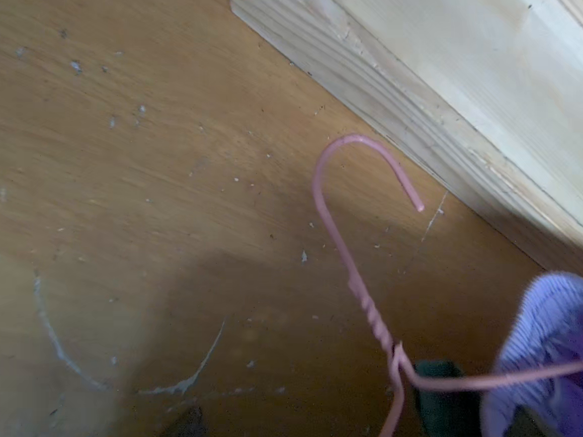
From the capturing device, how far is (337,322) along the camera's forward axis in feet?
0.74

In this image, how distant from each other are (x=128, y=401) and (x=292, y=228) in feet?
0.42

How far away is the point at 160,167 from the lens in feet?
0.71

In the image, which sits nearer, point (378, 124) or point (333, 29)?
point (333, 29)

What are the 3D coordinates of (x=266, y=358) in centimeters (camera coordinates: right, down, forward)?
(-1.3, 8.3, 21.6)

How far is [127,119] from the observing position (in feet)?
0.71

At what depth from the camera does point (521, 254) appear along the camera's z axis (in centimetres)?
25.5

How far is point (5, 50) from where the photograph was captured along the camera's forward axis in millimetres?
210

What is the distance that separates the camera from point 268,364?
21.5 cm

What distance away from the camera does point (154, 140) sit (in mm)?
217

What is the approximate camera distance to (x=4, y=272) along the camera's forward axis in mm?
199

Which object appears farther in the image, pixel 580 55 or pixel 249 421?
pixel 580 55

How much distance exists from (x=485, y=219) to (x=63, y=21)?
0.30m

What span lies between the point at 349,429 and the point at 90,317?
168 mm

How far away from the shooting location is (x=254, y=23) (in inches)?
8.99

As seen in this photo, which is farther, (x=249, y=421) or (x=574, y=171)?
(x=574, y=171)

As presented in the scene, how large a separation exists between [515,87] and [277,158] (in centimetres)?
21.3

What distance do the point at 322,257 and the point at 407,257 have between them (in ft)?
0.21

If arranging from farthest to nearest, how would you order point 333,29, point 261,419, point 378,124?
point 378,124, point 261,419, point 333,29

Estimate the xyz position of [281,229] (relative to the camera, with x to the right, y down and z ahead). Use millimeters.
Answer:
(-4, 7, 225)

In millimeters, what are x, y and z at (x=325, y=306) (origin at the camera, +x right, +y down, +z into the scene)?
(24, 55, 225)

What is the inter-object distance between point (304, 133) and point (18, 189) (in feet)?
0.51

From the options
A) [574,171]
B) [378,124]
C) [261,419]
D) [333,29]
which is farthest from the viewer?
[574,171]
